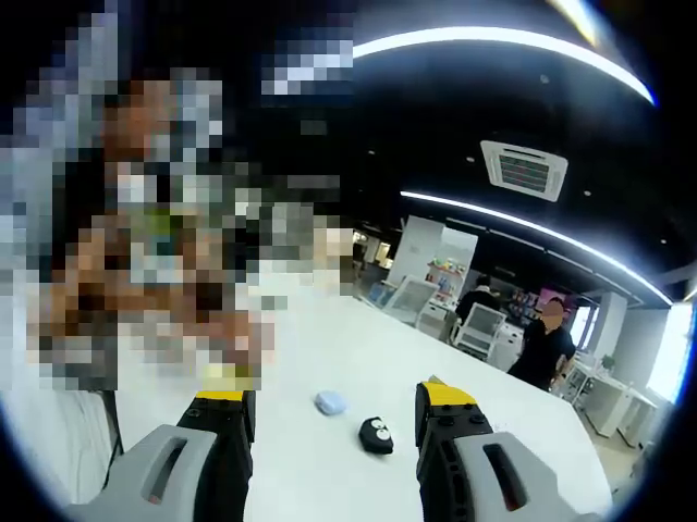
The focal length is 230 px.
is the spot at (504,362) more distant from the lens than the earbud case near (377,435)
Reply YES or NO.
YES
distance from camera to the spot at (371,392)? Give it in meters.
Estimated at 0.449m.
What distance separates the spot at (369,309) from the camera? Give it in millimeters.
Roughly 1263mm.
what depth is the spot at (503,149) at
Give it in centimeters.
It's roughly 148.0cm from the lens.
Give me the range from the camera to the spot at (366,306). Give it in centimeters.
Approximately 131.2cm.
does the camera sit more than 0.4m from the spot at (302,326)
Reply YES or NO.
YES
